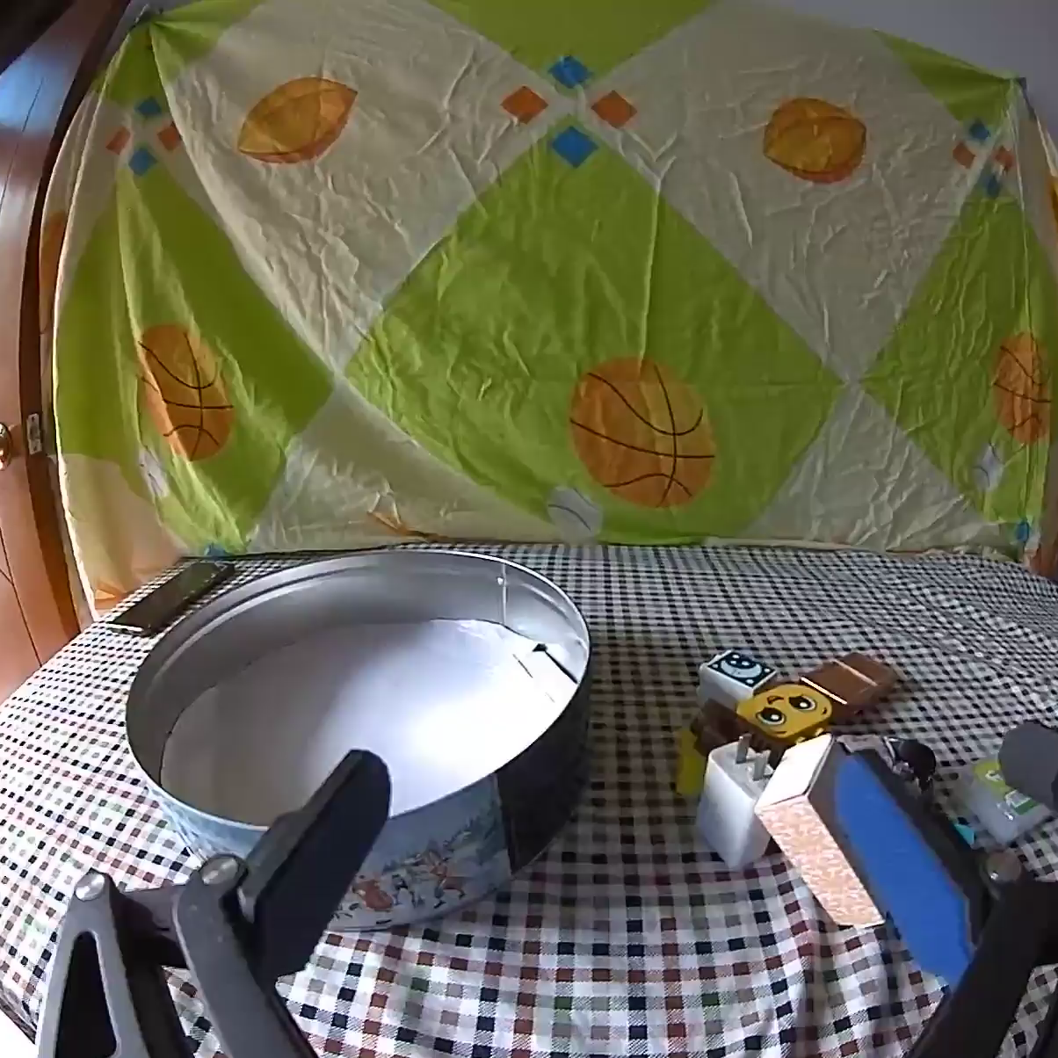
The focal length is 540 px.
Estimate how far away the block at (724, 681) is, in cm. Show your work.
Physical size ~ 4.5 cm
Edge pixels: (700, 698), (758, 658)
Size in pixels = sqrt((758 - 700)**2 + (698 - 658)**2) = 70 px
Depth = focal length * physical size / size in pixels = 540 * 4.5 / 70 = 34.7 cm
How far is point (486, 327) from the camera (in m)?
0.462
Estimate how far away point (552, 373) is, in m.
0.492
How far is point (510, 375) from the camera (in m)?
0.487
